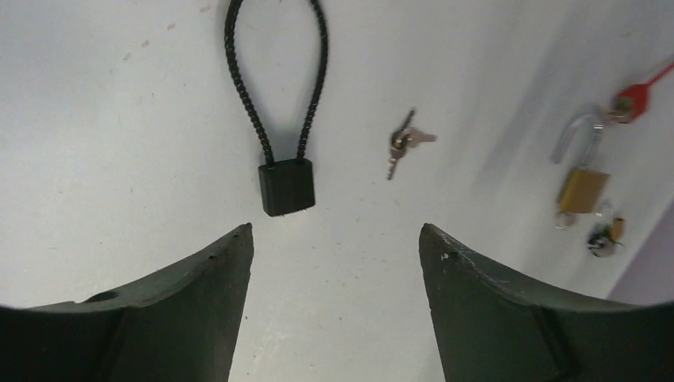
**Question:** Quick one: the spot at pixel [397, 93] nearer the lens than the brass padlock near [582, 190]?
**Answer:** yes

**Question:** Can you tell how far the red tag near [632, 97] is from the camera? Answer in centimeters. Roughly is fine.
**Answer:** 36 cm

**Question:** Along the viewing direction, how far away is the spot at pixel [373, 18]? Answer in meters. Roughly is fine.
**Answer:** 0.22 m

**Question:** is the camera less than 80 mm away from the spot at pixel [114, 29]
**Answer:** no

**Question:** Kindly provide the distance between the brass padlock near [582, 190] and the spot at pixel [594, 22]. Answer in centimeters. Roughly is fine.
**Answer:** 18 cm

